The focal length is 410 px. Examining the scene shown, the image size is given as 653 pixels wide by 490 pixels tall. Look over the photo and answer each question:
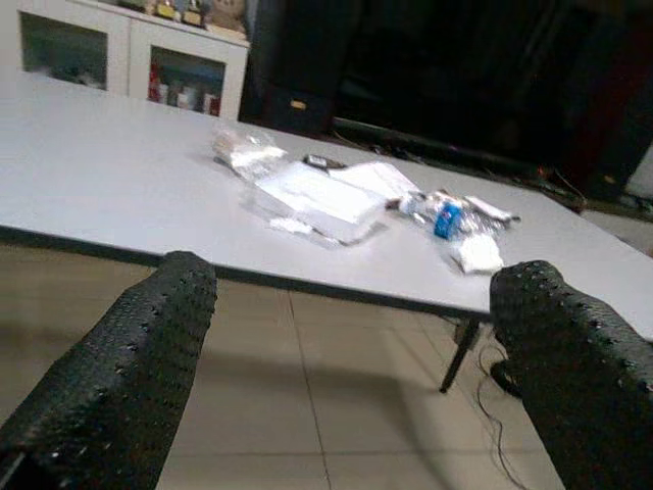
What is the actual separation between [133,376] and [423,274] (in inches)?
17.12

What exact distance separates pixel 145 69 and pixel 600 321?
148.1 centimetres

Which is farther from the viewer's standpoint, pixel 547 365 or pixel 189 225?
pixel 189 225

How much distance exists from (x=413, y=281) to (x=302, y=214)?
6.07 inches

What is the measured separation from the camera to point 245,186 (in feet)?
1.918

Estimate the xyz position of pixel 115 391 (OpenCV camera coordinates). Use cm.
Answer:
(-2.9, 2.1, 5.7)

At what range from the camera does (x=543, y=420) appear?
0.080 metres

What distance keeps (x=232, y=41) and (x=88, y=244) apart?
111.9 centimetres

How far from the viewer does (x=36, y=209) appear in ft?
1.285

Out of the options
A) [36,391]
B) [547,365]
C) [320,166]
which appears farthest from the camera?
[320,166]

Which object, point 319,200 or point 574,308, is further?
point 319,200

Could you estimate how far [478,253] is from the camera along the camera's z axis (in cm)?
51.2

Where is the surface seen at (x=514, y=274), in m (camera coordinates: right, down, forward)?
(0.043, 0.007, 0.092)

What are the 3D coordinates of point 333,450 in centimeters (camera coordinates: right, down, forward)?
(1.9, 52.0, 102.1)

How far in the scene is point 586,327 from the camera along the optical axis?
0.070 metres

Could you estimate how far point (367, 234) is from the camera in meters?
0.536

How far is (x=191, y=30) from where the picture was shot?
1.255 m

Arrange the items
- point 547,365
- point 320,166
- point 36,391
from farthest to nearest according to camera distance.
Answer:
point 320,166
point 547,365
point 36,391

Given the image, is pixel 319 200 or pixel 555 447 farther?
pixel 319 200

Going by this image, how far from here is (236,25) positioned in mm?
1316

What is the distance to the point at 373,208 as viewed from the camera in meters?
0.522

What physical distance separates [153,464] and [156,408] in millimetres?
10
